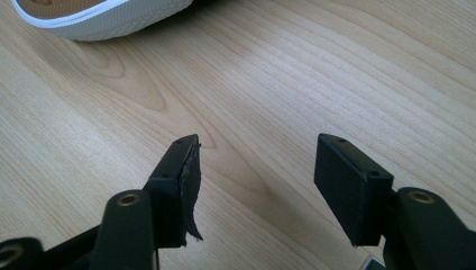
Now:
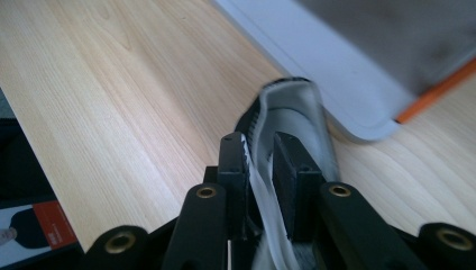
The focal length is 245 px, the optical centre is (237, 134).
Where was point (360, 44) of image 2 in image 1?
out of view
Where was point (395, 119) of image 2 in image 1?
out of view
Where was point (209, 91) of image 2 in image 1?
out of view
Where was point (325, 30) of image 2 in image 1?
out of view
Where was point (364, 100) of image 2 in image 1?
out of view
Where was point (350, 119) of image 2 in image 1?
out of view
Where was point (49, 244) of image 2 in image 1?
out of view
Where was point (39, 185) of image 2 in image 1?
out of view
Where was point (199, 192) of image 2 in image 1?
on the gripper
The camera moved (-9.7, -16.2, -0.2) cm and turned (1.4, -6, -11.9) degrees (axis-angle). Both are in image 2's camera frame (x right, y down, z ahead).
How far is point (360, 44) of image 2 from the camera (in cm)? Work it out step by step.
In image 1: out of view, so can't triangulate
Estimated depth: about 20.2 cm
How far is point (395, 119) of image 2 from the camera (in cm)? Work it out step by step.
In image 1: out of view, so can't triangulate
Estimated depth: about 17.7 cm
